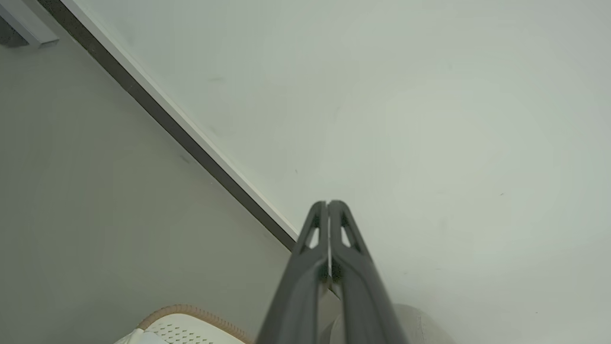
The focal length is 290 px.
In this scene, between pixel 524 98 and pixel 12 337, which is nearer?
pixel 12 337

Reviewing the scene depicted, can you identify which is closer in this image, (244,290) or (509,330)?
(244,290)

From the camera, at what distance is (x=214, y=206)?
2.441ft

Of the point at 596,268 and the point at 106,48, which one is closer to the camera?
the point at 106,48

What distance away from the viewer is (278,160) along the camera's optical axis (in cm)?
73.1

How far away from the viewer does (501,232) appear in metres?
0.742

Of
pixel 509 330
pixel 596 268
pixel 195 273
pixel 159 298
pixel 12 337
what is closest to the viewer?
pixel 12 337

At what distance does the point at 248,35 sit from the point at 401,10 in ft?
0.976

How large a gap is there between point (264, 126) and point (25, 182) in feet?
1.414

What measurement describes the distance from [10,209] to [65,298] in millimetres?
151

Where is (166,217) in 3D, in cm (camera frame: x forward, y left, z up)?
(61.7, 29.2, -9.8)

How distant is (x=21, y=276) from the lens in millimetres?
386

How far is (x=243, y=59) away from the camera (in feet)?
2.022

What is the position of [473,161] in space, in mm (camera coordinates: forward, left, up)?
(654, -395, 25)

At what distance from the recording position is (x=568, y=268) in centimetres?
76.9

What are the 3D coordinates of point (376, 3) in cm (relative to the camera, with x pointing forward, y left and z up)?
(52.9, -12.9, 30.7)

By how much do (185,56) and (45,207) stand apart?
0.380 meters

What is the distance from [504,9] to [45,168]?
0.834 m

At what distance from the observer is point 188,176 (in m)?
0.722

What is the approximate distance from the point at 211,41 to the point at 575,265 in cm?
113.3

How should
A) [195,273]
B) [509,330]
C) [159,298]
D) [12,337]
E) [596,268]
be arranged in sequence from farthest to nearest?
1. [509,330]
2. [596,268]
3. [195,273]
4. [159,298]
5. [12,337]

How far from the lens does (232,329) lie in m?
0.433

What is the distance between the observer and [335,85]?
0.615 m
